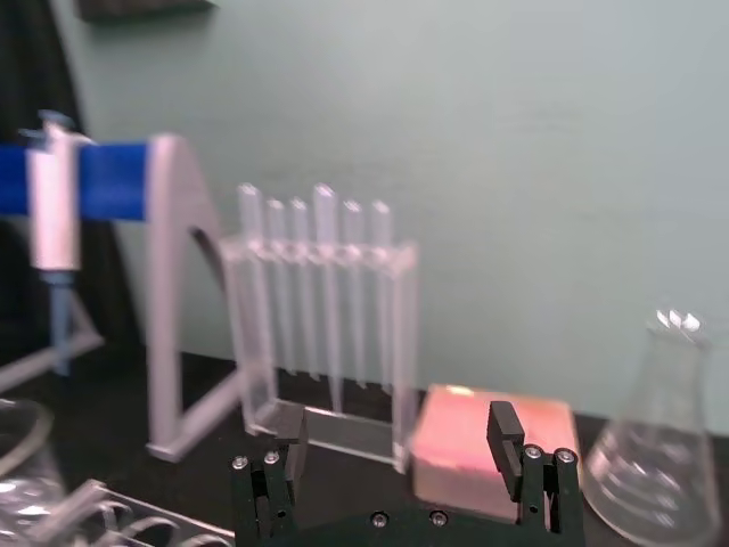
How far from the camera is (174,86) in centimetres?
79.5

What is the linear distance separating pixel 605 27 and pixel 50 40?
89.8cm

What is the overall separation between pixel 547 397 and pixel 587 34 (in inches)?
22.20

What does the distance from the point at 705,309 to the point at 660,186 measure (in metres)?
0.198

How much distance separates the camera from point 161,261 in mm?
369

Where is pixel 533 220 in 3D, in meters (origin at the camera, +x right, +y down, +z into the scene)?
(0.259, -0.082, 0.682)

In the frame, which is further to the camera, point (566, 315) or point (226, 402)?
point (566, 315)

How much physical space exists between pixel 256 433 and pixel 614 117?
0.601 meters

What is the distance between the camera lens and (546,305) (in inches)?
28.45

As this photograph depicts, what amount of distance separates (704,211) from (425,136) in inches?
15.80

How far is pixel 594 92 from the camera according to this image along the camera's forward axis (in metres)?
0.603

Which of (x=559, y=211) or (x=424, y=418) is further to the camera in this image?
(x=559, y=211)

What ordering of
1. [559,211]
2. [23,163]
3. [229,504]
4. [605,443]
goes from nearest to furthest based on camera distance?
1. [605,443]
2. [229,504]
3. [23,163]
4. [559,211]

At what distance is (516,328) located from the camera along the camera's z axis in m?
0.751

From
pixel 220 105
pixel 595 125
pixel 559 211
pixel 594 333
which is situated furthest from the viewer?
pixel 220 105

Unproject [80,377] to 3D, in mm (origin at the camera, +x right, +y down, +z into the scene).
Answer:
(-342, 125, 537)

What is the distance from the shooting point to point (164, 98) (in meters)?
0.808

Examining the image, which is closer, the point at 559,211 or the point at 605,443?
the point at 605,443

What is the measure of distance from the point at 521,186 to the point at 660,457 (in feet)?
1.512

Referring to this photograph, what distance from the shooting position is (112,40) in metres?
0.805

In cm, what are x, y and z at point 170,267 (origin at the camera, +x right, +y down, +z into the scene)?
(-16.1, -0.6, 37.4)

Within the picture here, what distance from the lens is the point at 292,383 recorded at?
521mm

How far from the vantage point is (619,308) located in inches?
27.09
